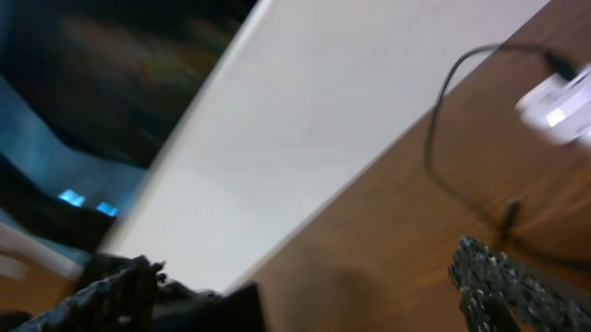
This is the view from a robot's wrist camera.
Point 570,67 has a depth from the camera of 0.263 metres.
Between point 39,154 and point 18,70, the lens is nearest to point 18,70.
How much farther point 180,55 is than point 493,276 from the camera: 0.566 metres.
From point 180,55 to point 493,24 it is 0.592 metres.
A straight line from point 570,67 to point 18,70 would be 1.043 metres long.
The distance between the lens and point 493,24 is 0.488 metres.
Seen from the camera, point 144,275 lies at a depth of 0.090 metres.
